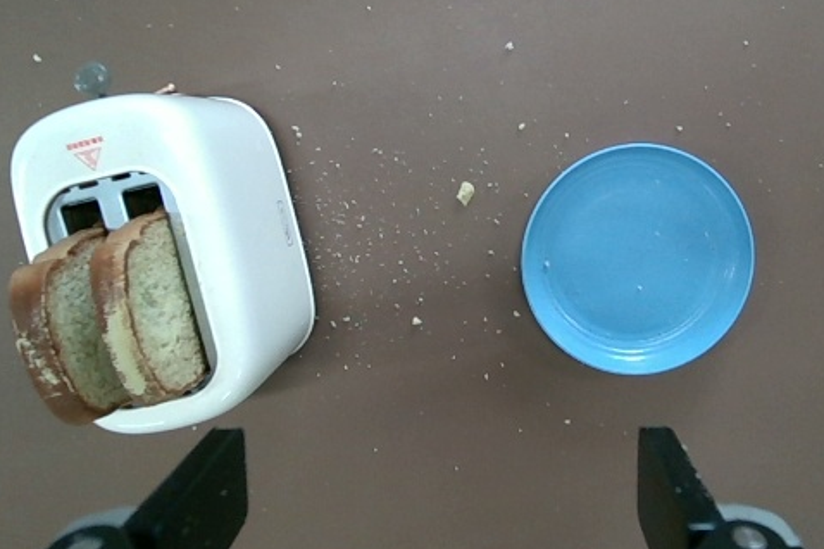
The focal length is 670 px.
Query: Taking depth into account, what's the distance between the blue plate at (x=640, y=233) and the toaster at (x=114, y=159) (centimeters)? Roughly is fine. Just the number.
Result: 41
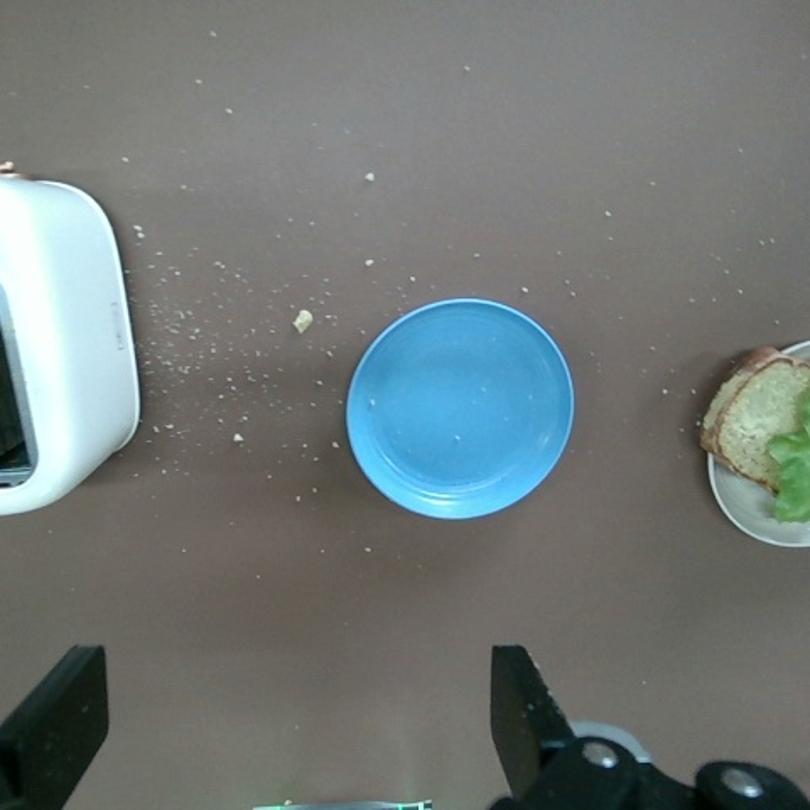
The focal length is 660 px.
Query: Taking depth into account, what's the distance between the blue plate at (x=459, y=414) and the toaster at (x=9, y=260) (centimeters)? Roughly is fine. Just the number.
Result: 37
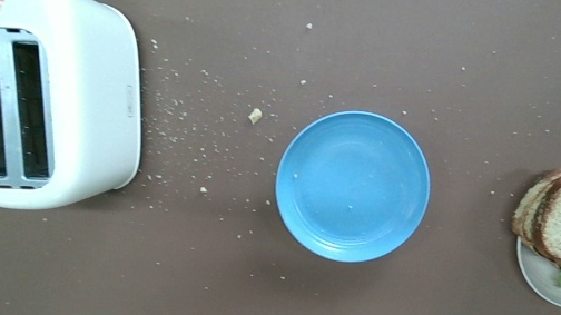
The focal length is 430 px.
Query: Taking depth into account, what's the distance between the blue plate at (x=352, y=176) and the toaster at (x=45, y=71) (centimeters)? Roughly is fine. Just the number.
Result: 36
